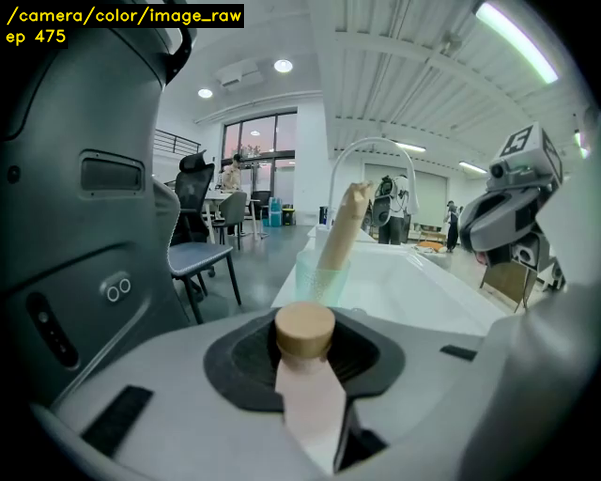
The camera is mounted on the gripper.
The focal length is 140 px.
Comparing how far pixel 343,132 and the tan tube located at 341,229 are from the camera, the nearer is the tan tube located at 341,229.
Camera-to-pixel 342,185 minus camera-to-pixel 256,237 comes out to one hundred seventy-seven centimetres.
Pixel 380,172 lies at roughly four hundred eight centimetres from the camera.
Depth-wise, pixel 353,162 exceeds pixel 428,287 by three hundred eighty-three centimetres.
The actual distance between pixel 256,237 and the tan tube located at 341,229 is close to two hundred sixty-three centimetres.
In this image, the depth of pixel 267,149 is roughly four hundred sixty centimetres.
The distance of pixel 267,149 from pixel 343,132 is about two hundred ninety-two centimetres.
